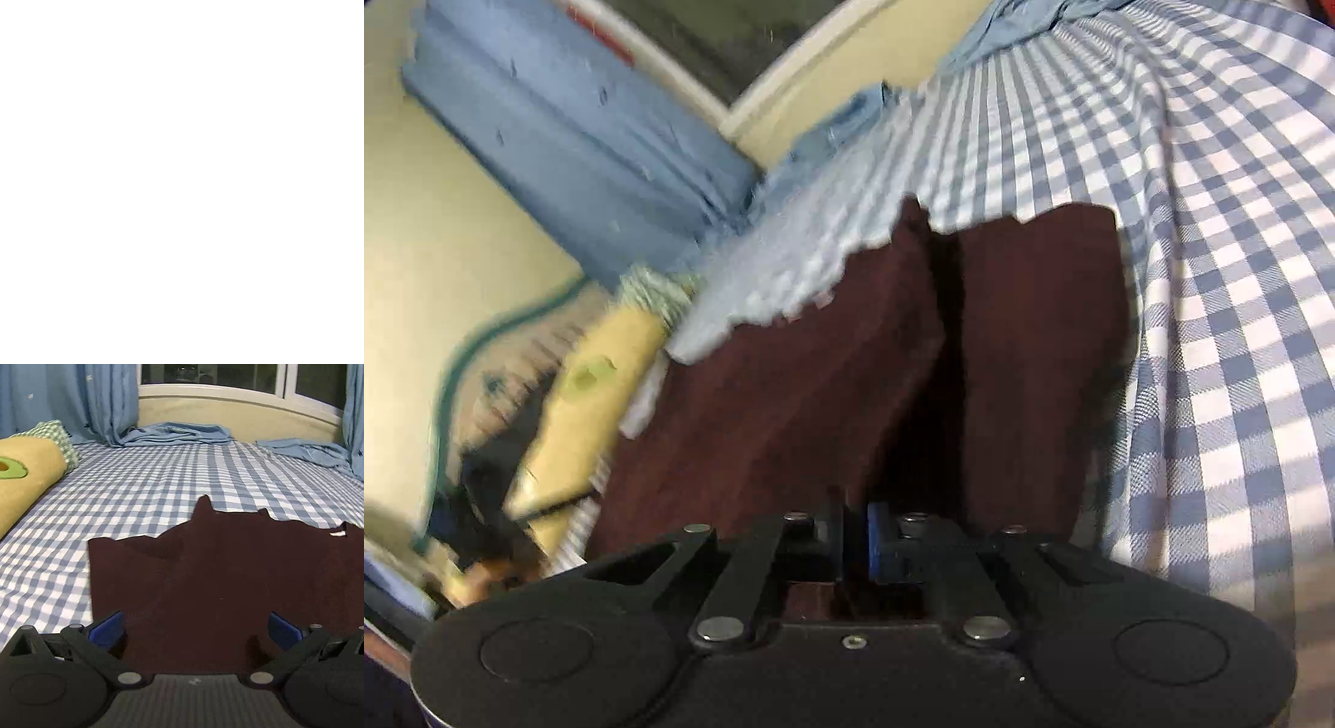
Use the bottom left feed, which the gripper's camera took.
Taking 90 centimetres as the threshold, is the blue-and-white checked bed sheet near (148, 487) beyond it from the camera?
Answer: No
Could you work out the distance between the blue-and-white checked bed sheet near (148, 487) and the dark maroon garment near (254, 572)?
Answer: 35.2 centimetres
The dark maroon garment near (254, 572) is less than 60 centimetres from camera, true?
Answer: Yes
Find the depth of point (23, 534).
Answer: 36.8 centimetres
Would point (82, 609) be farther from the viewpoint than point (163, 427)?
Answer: No
